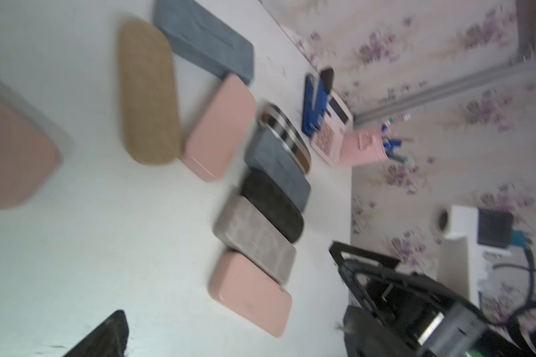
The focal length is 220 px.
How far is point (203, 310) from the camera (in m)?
0.31
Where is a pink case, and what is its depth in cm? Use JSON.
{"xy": [243, 289], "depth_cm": 32.1}
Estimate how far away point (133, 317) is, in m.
0.25
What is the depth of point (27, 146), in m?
0.19
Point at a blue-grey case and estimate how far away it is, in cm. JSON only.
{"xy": [202, 38], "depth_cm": 30.8}
